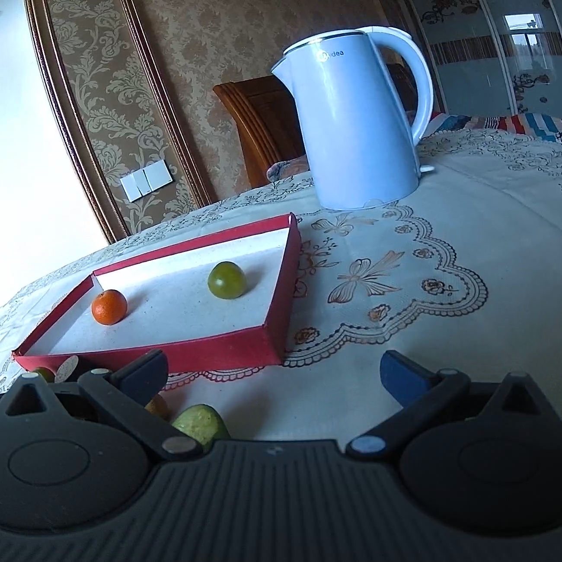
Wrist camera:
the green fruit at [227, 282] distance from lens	279 mm.
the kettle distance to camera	359 mm.
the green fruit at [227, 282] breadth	34 mm.
